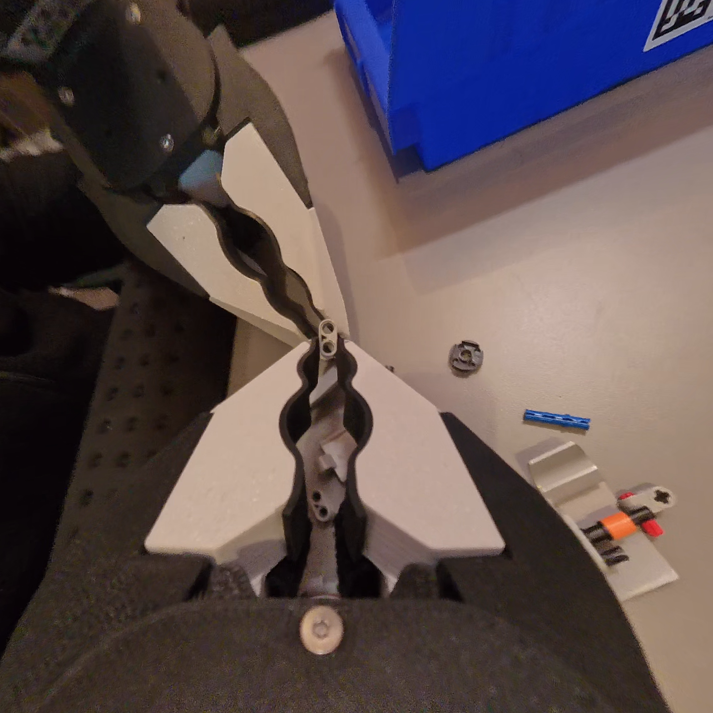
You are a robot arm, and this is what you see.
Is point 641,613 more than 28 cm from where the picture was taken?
no
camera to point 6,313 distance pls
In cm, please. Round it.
23 cm
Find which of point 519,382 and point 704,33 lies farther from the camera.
point 704,33
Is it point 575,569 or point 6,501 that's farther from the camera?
point 6,501
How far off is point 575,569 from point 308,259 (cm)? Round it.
14 cm
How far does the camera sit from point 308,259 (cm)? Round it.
17 cm
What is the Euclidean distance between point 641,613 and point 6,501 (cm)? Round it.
30 cm
